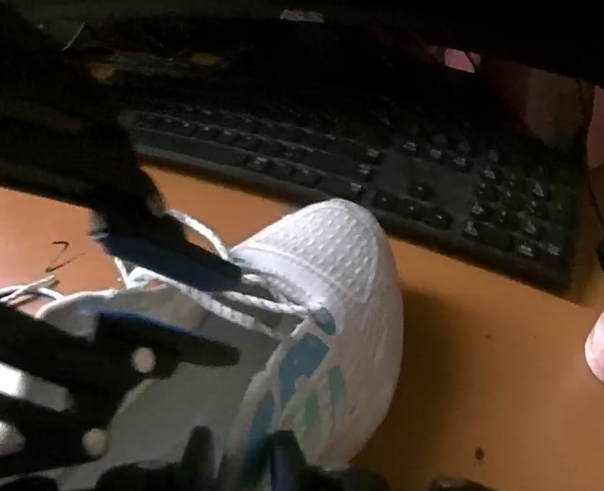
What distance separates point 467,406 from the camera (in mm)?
264

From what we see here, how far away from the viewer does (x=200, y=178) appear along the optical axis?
1.327 feet

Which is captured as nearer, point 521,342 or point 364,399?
point 364,399

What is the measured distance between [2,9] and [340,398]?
0.185 m

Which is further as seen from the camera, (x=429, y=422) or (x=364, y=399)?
(x=429, y=422)

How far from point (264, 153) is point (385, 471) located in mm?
241

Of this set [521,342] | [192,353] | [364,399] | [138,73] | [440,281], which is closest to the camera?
[192,353]

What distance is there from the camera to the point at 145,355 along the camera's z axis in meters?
0.145

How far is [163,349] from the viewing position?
154 millimetres

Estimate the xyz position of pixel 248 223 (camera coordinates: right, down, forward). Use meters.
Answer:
(-0.036, -0.015, 0.366)

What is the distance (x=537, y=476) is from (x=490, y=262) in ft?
0.457

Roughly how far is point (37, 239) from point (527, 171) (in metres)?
0.362

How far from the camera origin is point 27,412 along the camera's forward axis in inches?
4.19

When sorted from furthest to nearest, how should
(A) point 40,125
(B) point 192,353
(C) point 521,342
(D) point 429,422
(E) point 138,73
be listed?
(E) point 138,73, (C) point 521,342, (D) point 429,422, (B) point 192,353, (A) point 40,125

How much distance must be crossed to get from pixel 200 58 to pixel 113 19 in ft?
0.503

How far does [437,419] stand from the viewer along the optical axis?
259 mm

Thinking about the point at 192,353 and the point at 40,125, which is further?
the point at 192,353

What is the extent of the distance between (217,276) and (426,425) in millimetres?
143

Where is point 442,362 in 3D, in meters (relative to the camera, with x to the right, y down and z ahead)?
(0.078, 0.062, 0.284)

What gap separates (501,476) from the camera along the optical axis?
23.5 cm

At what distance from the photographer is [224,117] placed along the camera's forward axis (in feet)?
1.394

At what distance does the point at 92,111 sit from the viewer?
0.135 metres

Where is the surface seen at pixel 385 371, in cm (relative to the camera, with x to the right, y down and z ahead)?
(4.0, 5.8, 24.7)
